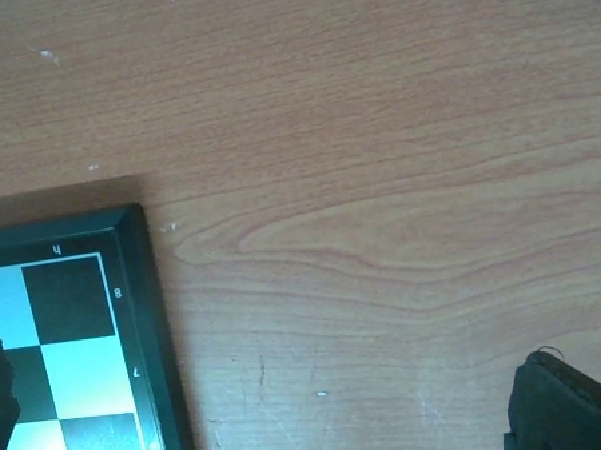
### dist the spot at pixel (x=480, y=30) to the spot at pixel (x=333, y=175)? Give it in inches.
2.8

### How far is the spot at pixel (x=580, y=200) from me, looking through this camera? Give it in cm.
19.3

